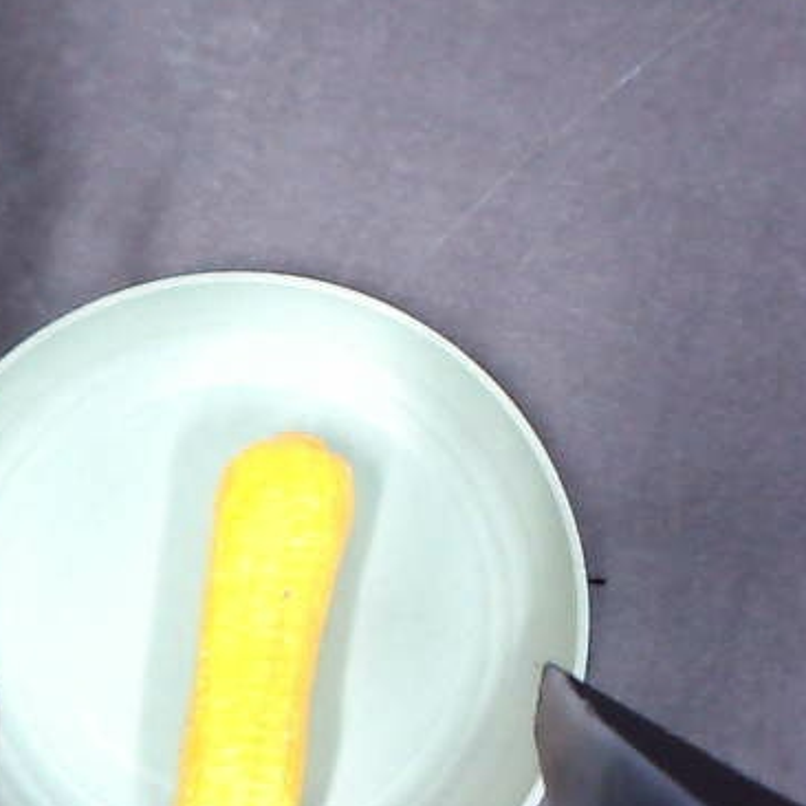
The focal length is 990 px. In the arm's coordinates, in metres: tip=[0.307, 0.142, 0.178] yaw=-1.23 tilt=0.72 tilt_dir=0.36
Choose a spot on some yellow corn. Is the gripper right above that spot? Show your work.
Yellow corn: at (263, 668)
Spot straight below the gripper: (267, 770)
Error right in the picture: about -0.001 m
Error up in the picture: about 0.026 m
Picture right, in the arm's axes = (cos(yaw), sin(yaw)) = (cos(-1.23), sin(-1.23)) = (0.334, -0.942)
Picture up, in the arm's axes = (-sin(yaw), cos(yaw)) = (0.942, 0.334)
Move = error right * picture right + error up * picture up = -0.001 * (0.334, -0.942) + 0.026 * (0.942, 0.334) = (0.024, 0.010) m
Goal = tip + move = (0.307, 0.142) + (0.024, 0.010) = (0.331, 0.152) m
Length of the move = sqrt(0.024^2 + 0.010^2) = 0.026 m
Lined up (within 0.02 m)? 0.026 >= 0.02, so no
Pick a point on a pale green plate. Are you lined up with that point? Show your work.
Pale green plate: at (29, 503)
Spot straight below the gripper: (267, 770)
Error right in the picture: about -0.076 m
Error up in the picture: about 0.083 m
Picture right, in the arm's axes = (cos(yaw), sin(yaw)) = (cos(-1.23), sin(-1.23)) = (0.334, -0.942)
Picture up, in the arm's axes = (-sin(yaw), cos(yaw)) = (0.942, 0.334)
Move = error right * picture right + error up * picture up = -0.076 * (0.334, -0.942) + 0.083 * (0.942, 0.334) = (0.053, 0.099) m
Goal = tip + move = (0.307, 0.142) + (0.053, 0.099) = (0.360, 0.241) m
Length of the move = sqrt(0.053^2 + 0.099^2) = 0.112 m
Lined up (within 0.02 m)? 0.112 >= 0.02, so no
